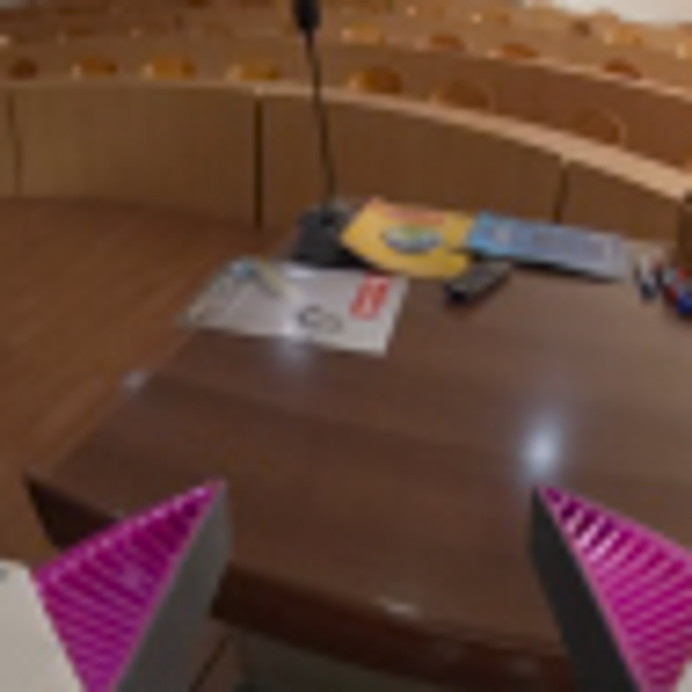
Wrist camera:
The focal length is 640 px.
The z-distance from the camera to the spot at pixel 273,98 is 3.04 m.
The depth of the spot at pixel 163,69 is 3.91 m.
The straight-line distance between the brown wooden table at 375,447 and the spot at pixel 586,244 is 0.65 m.
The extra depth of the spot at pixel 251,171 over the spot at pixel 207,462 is 2.67 m.
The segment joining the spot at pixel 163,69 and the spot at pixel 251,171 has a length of 1.34 m.
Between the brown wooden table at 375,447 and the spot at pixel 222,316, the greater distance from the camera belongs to the spot at pixel 222,316.
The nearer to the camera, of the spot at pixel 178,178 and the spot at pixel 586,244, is the spot at pixel 586,244.
